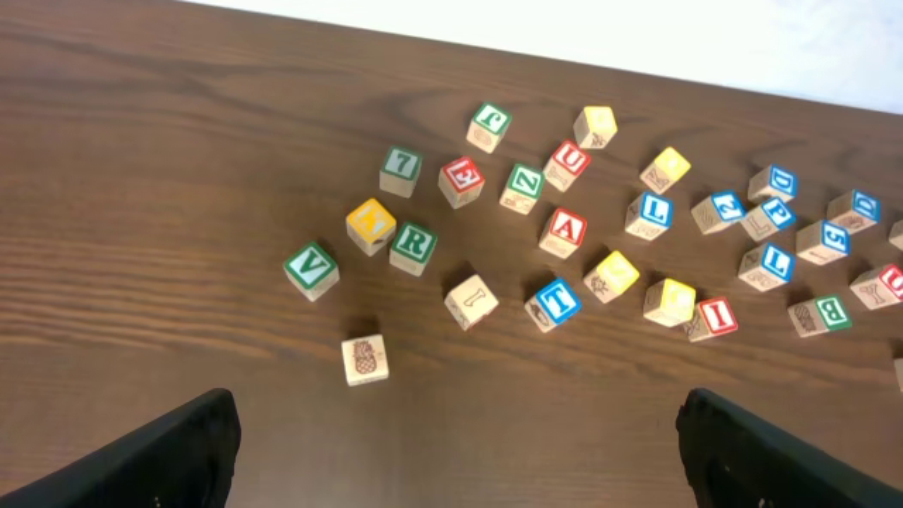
Sliding a ruler held flat across the picture from its bottom edge upward, which of the yellow-faced cube seen at x=370, y=223 or the plain cube seen at x=364, y=359 does the ruler reach first?
the plain cube
Using the usual image convention with the origin at the top-left corner, which has a smaller row index: the yellow-faced cube seen at x=370, y=223 or the plain cube seen at x=364, y=359?
the yellow-faced cube
